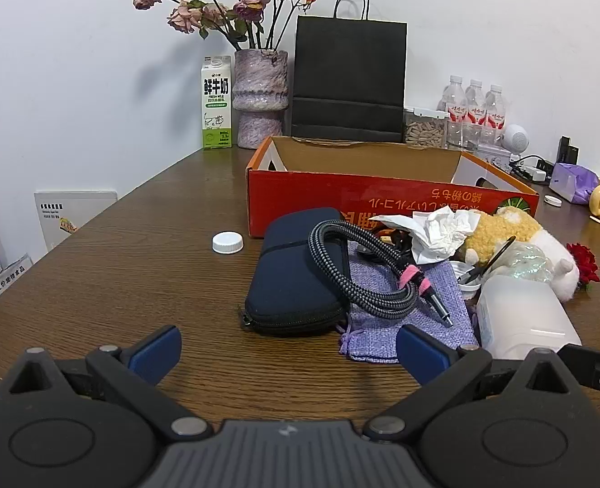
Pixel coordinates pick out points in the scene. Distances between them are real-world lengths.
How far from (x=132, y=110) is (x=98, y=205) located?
35.8 cm

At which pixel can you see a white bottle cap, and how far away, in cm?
[226, 241], 32.1 cm

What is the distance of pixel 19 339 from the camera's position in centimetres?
18.6

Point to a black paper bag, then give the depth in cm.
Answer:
(348, 81), 69.7 cm

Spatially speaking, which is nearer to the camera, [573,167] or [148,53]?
[573,167]

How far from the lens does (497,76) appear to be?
0.73 m

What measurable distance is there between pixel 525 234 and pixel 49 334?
41.9 cm

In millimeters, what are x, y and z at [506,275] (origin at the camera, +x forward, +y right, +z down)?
(219, 155, 23)

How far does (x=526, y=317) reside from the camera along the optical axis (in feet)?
0.56

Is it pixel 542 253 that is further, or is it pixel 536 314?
pixel 542 253

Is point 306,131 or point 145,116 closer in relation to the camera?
point 306,131

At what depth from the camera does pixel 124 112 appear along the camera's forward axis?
2.861 feet

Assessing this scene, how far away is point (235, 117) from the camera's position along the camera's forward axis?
794 mm

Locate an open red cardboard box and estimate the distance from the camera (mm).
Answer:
(382,199), 320 mm

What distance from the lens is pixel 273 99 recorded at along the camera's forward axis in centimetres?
72.7

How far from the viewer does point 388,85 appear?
27.03 inches

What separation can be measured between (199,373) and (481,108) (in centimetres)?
89.4

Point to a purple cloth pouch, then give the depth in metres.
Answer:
(391, 321), 0.218 metres

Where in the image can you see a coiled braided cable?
(364, 267)

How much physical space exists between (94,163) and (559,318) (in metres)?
1.20

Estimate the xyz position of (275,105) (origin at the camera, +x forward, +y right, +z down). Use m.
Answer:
(0.735, -0.056, -0.320)

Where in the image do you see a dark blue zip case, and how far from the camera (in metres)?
(292,271), 0.230 metres

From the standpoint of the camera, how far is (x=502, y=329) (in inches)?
6.81
